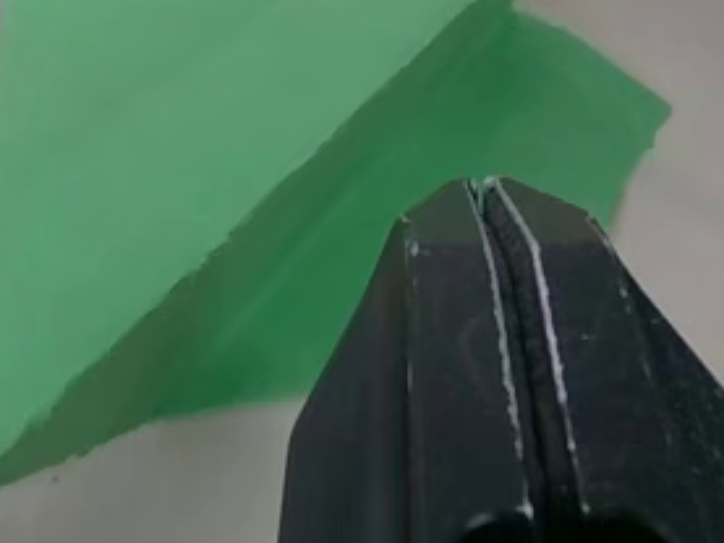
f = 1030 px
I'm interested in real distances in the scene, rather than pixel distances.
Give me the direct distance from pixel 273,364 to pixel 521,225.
81 mm

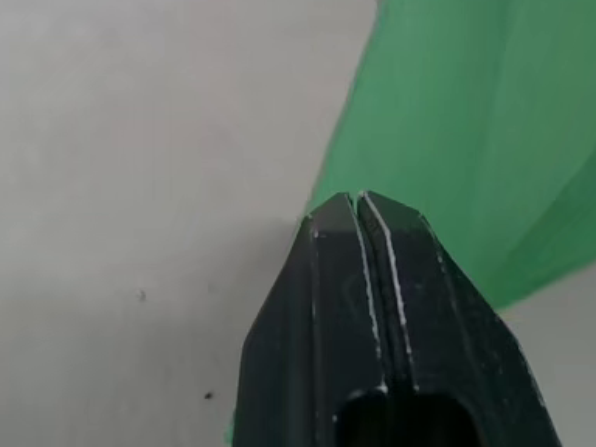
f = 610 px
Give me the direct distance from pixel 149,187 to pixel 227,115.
24 mm

